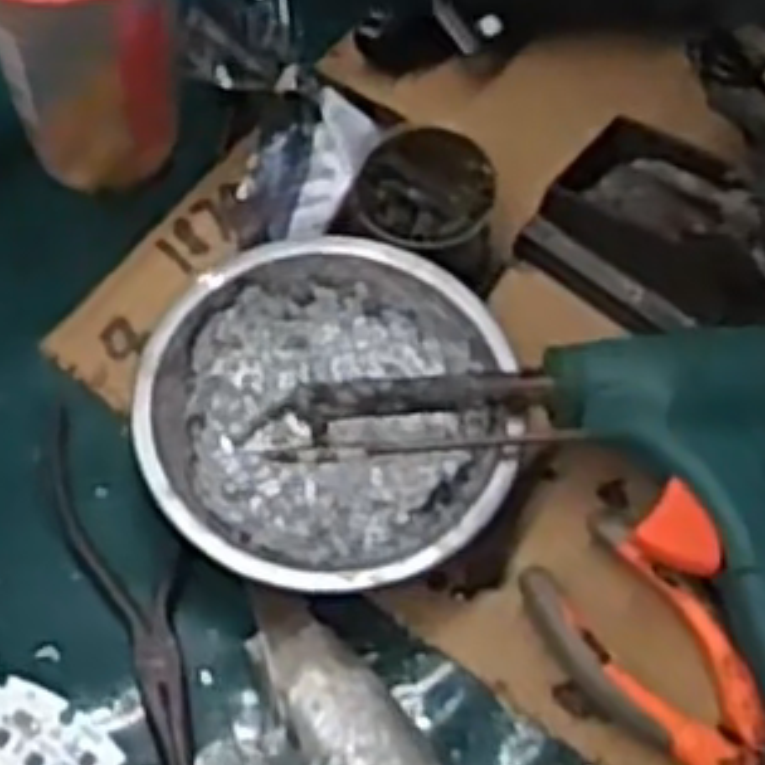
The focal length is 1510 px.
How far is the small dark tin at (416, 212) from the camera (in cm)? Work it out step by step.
Edges: (349, 193), (493, 265)
Physical size ≈ 6.1 cm
Size in pixels = sqrt((493 - 349)^2 + (265 - 193)^2) = 161 px
Depth = focal length * physical size / size in pixels = 1510 * 6.1 / 161 = 57.2 cm
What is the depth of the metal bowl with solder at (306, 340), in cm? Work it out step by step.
Edges: (129, 419), (518, 422)
Physical size ≈ 13.6 cm
Size in pixels = sqrt((518 - 129)^2 + (422 - 419)^2) = 389 px
Depth = focal length * physical size / size in pixels = 1510 * 13.6 / 389 = 52.8 cm
